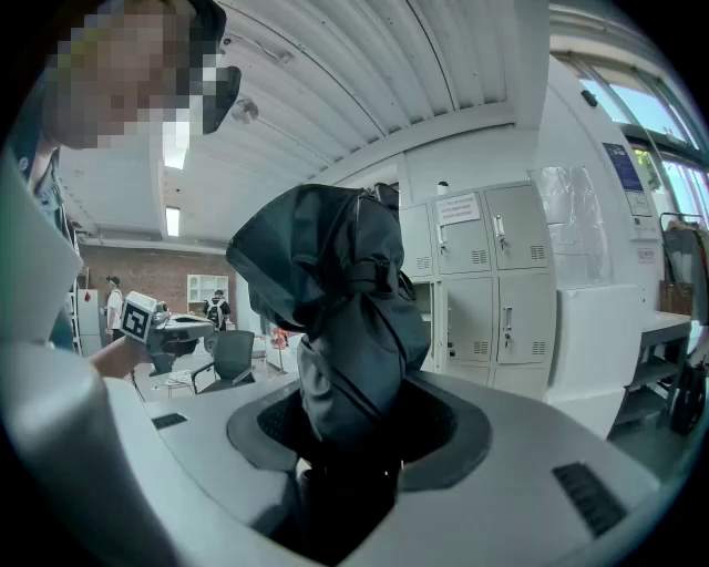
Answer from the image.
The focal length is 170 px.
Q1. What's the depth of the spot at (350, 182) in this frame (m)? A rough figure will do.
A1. 1.89 m

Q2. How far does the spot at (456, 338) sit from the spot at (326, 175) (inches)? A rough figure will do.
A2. 93 in

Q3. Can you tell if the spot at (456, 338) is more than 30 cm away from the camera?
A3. Yes

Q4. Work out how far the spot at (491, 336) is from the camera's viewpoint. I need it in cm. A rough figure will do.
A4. 70 cm

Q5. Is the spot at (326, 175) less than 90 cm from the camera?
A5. No

